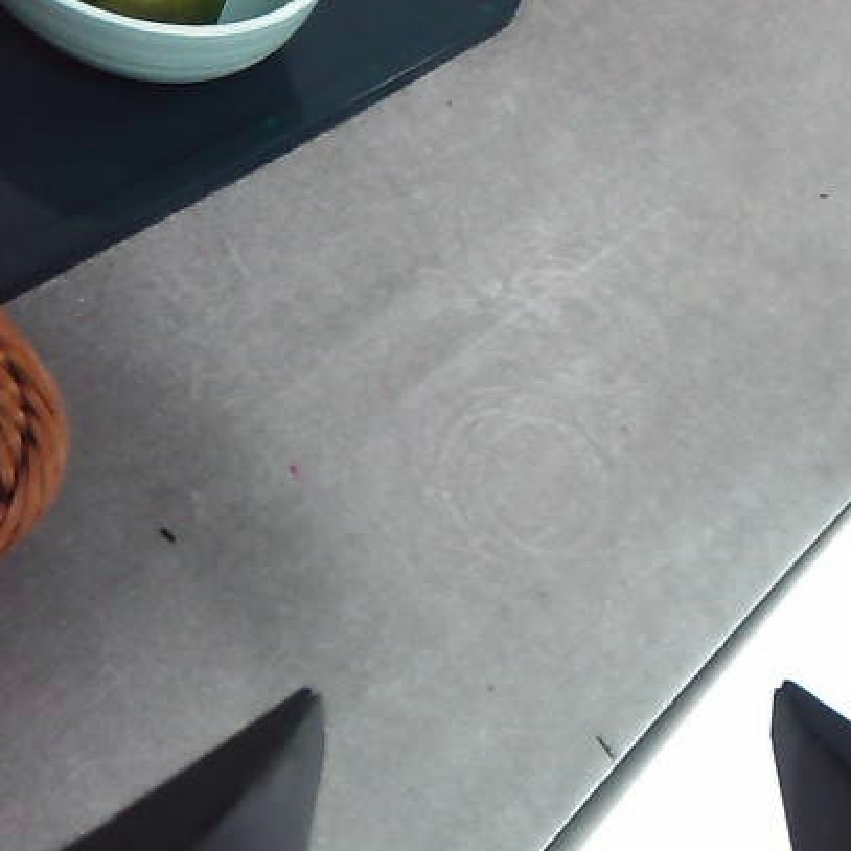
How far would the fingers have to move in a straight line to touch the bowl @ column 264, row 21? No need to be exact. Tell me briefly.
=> Straight-line range from the fingertips to the bowl: 0.25 m.
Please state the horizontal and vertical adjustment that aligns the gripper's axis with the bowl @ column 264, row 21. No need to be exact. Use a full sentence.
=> The alignment correction needed for the bowl @ column 264, row 21 in the end effector's frame is 0.09 m left and 0.10 m up.
